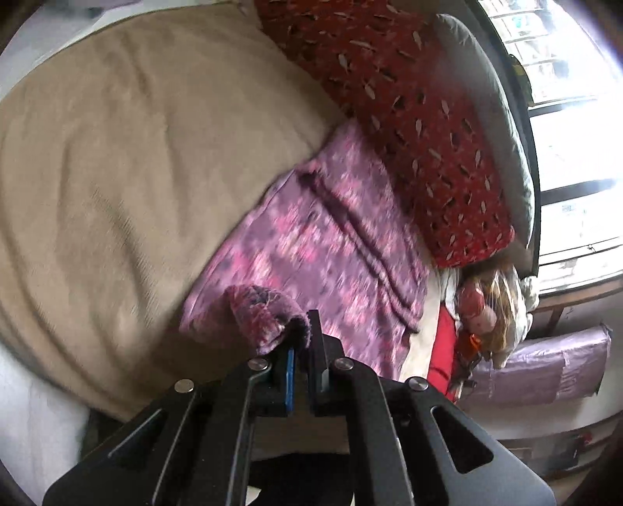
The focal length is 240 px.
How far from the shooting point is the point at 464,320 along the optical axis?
0.92 meters

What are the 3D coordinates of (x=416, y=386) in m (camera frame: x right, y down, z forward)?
(0.038, 0.043, 0.063)

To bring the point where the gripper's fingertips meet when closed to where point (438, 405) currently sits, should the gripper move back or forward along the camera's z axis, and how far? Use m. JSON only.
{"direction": "back", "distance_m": 0.077}

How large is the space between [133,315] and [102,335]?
0.03 m

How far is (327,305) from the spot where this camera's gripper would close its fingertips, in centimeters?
16.2

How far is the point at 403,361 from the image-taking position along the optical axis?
44.5 centimetres

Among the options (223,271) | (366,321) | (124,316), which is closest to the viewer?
(124,316)

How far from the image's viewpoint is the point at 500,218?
0.51 m

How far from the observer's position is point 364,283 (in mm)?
352

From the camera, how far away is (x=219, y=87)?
0.741 ft

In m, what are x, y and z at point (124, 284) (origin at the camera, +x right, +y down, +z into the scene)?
(-0.132, 0.021, 0.144)

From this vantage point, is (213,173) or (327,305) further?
(327,305)

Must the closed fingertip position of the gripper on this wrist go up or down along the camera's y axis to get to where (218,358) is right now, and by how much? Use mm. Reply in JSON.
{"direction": "down", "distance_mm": 55}

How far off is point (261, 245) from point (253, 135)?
5.30 inches

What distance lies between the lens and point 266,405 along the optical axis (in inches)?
2.55

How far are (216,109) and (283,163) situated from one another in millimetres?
106

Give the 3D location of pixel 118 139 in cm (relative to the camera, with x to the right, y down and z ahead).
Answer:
(-15.7, -10.0, 14.4)

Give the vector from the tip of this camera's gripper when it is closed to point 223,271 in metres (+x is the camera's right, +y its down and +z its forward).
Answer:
(-0.068, -0.021, 0.072)

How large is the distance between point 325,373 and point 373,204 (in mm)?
346

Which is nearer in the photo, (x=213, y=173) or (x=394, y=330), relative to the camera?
(x=213, y=173)

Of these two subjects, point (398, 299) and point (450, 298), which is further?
point (450, 298)

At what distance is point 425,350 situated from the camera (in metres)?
0.53

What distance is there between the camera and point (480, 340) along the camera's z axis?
0.87m

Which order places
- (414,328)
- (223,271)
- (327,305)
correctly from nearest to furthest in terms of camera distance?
(223,271) → (327,305) → (414,328)

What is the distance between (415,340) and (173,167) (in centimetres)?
57.4

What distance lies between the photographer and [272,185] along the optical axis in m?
0.26

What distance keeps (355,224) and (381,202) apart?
106 mm
